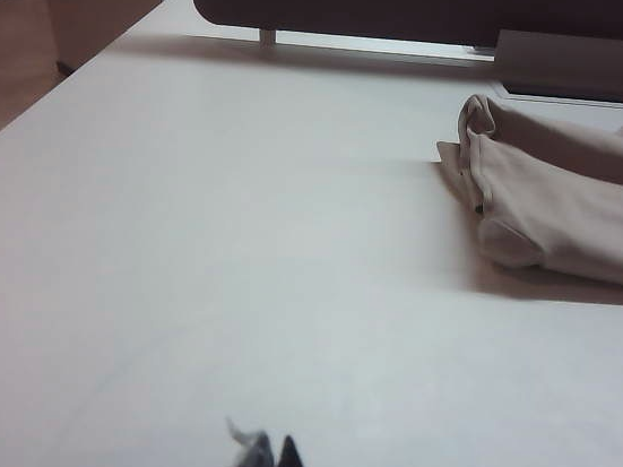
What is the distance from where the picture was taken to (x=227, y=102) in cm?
57.1

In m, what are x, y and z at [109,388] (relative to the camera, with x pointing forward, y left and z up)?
(0.255, 0.100, -0.077)

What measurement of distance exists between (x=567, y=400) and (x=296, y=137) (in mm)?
338

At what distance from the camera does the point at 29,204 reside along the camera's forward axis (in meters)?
0.387

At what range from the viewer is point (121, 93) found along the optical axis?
1.893 feet

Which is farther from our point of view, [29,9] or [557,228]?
[29,9]

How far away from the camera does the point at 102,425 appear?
238 mm

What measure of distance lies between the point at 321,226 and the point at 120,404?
0.187 metres

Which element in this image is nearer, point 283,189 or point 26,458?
point 26,458

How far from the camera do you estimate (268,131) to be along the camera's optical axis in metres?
0.513

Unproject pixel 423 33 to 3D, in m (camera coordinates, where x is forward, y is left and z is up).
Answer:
(0.708, -0.153, 0.273)

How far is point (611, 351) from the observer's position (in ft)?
0.949

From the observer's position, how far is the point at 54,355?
271 millimetres

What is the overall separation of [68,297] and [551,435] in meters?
0.273

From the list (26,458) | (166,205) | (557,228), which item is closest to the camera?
(26,458)

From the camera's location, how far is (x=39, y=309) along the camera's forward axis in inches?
11.73

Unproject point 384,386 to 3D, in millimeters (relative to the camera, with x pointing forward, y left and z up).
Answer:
(263, -38, -79)

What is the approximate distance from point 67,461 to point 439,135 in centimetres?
43.4

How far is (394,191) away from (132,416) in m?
0.269

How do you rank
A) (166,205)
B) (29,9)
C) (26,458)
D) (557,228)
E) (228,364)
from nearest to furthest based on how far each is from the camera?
(26,458) < (228,364) < (557,228) < (166,205) < (29,9)

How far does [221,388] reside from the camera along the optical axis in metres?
0.257

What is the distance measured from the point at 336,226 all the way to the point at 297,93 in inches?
10.88

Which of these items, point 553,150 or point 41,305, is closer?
point 41,305
